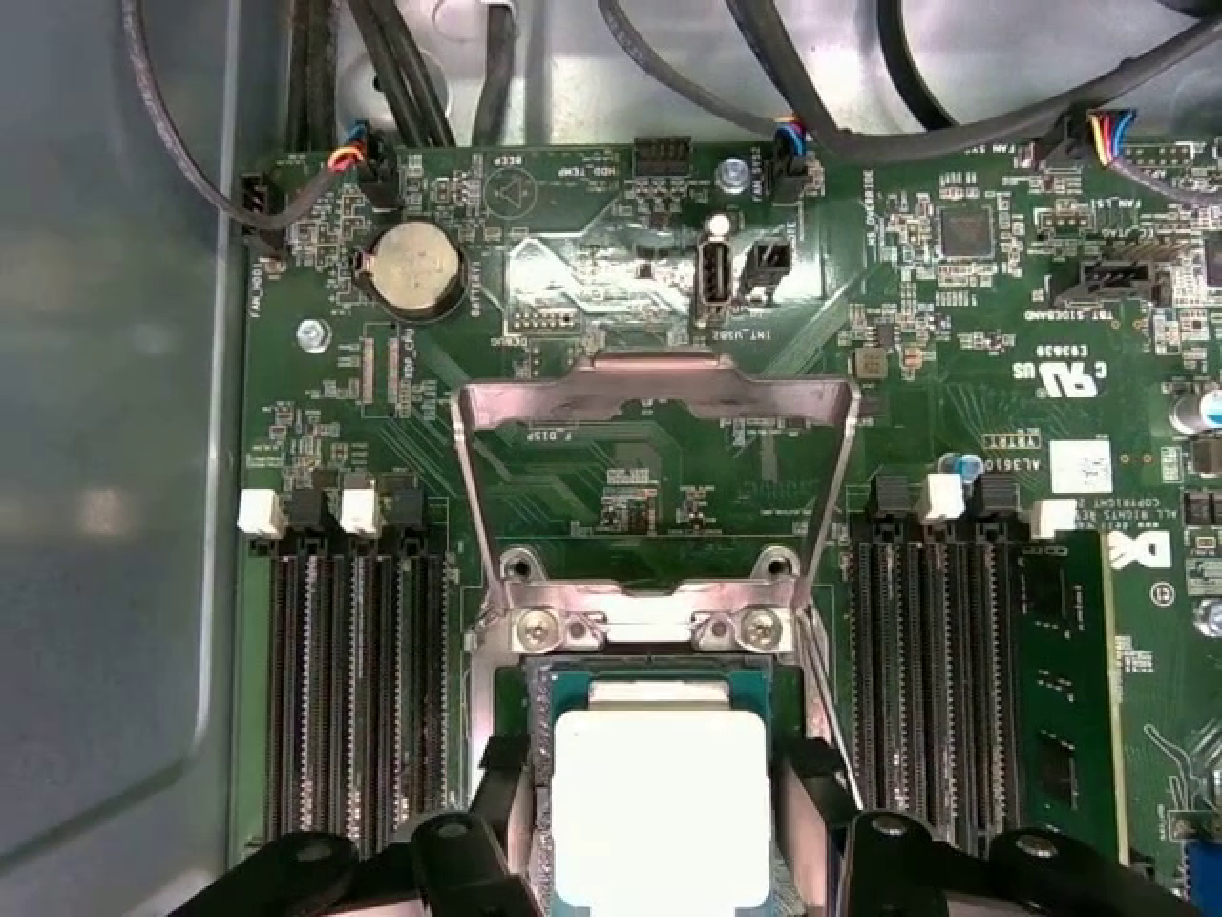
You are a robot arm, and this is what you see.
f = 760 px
Question: I'm curious how wide the chip at (x=965, y=224) is. Answer in mm.
Answer: 11 millimeters.

Question: Can you estimate how far the green board at (x=927, y=266) is from the chip at (x=965, y=224)? Answer in mm.
Answer: 13 millimeters.

Question: What's the z-distance of the chip at (x=965, y=224) from the camera?
1) 368 millimeters
2) 248 millimeters
3) 168 millimeters
Answer: 3)

Question: camera to the green board at (x=927, y=266) distance pls
1) 168 millimeters
2) 81 millimeters
Answer: 1)

